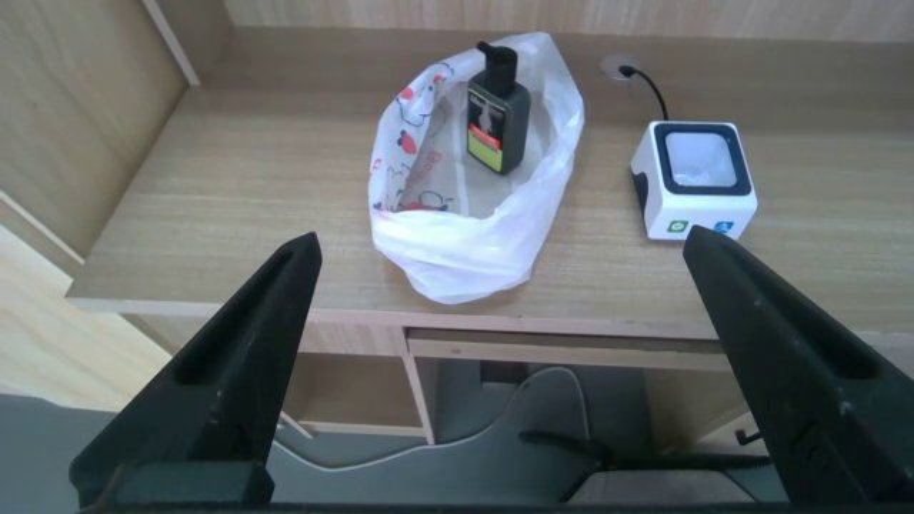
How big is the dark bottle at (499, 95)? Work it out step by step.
True span ≈ 13.2 cm
Endpoints: (496, 171), (501, 47)
Apparent span = sqrt((501 - 496)^2 + (171 - 47)^2) = 124 px
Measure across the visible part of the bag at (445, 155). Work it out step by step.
True span ≈ 19.3 cm
Endpoints: (376, 138), (565, 186)
Apparent span = sqrt((565 - 376)^2 + (186 - 138)^2) = 195 px
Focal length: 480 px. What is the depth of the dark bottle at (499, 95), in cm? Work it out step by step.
Depth = focal length * true span / apparent span = 480 * 13.2 / 124 = 51.1 cm
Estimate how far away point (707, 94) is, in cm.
62.8
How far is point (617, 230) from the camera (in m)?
0.502
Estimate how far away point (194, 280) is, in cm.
46.6
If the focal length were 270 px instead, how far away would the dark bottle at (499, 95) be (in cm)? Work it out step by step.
Depth = focal length * true span / apparent span = 270 * 13.2 / 124 = 28.7 cm
